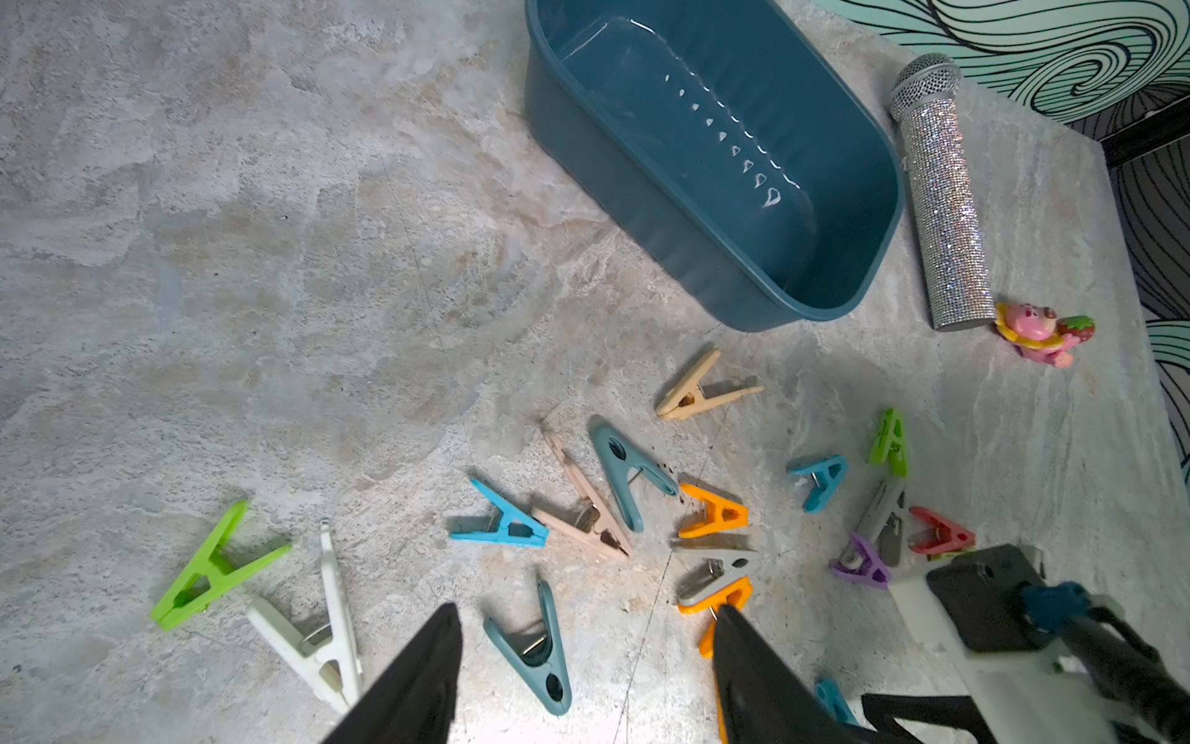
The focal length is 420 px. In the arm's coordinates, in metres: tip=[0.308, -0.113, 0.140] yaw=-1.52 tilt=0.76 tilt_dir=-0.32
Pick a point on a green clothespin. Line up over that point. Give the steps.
Green clothespin: pixel (183, 600)
Where the gripper would land: (509, 543)
Error right in the image ≈ -0.131 m
Error up in the image ≈ -0.015 m
Image right, in the arm's axes = (cos(yaw), sin(yaw)) = (cos(-1.52), sin(-1.52)) = (0.051, -0.999)
Image up, in the arm's axes = (-sin(yaw), cos(yaw)) = (0.999, 0.051)
Move = error right * image right + error up * image up = -0.131 * (0.051, -0.999) + (-0.015) * (0.999, 0.051) = (-0.022, 0.130) m
Target = tip + move = (0.308, -0.113) + (-0.022, 0.130) = (0.286, 0.017) m
Length of the move = sqrt((-0.022)^2 + 0.130^2) = 0.132 m
Lined up before moving (within 0.02 m)? 0.132 >= 0.02, so no
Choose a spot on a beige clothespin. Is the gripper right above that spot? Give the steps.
Beige clothespin: pixel (683, 401)
Where the gripper would land: (509, 543)
Error right in the image ≈ 0.106 m
Error up in the image ≈ 0.073 m
Image right, in the arm's axes = (cos(yaw), sin(yaw)) = (cos(-1.52), sin(-1.52)) = (0.051, -0.999)
Image up, in the arm's axes = (-sin(yaw), cos(yaw)) = (0.999, 0.051)
Move = error right * image right + error up * image up = 0.106 * (0.051, -0.999) + 0.073 * (0.999, 0.051) = (0.078, -0.102) m
Target = tip + move = (0.308, -0.113) + (0.078, -0.102) = (0.386, -0.215) m
Length of the move = sqrt(0.078^2 + (-0.102)^2) = 0.128 m
Lined up (within 0.02 m)? 0.128 >= 0.02, so no
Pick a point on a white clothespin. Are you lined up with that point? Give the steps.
White clothespin: pixel (336, 686)
Where the gripper would land: (509, 543)
Error right in the image ≈ -0.072 m
Error up in the image ≈ -0.053 m
Image right, in the arm's axes = (cos(yaw), sin(yaw)) = (cos(-1.52), sin(-1.52)) = (0.051, -0.999)
Image up, in the arm's axes = (-sin(yaw), cos(yaw)) = (0.999, 0.051)
Move = error right * image right + error up * image up = -0.072 * (0.051, -0.999) + (-0.053) * (0.999, 0.051) = (-0.057, 0.069) m
Target = tip + move = (0.308, -0.113) + (-0.057, 0.069) = (0.251, -0.044) m
Length of the move = sqrt((-0.057)^2 + 0.069^2) = 0.089 m
Lined up (within 0.02 m)? 0.089 >= 0.02, so no
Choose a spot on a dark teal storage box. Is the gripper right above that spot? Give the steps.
Dark teal storage box: pixel (688, 104)
Where the gripper would land: (509, 543)
Error right in the image ≈ 0.120 m
Error up in the image ≈ 0.280 m
Image right, in the arm's axes = (cos(yaw), sin(yaw)) = (cos(-1.52), sin(-1.52)) = (0.051, -0.999)
Image up, in the arm's axes = (-sin(yaw), cos(yaw)) = (0.999, 0.051)
Move = error right * image right + error up * image up = 0.120 * (0.051, -0.999) + 0.280 * (0.999, 0.051) = (0.286, -0.106) m
Target = tip + move = (0.308, -0.113) + (0.286, -0.106) = (0.594, -0.219) m
Length of the move = sqrt(0.286^2 + (-0.106)^2) = 0.305 m
Lined up (within 0.02 m)? 0.305 >= 0.02, so no
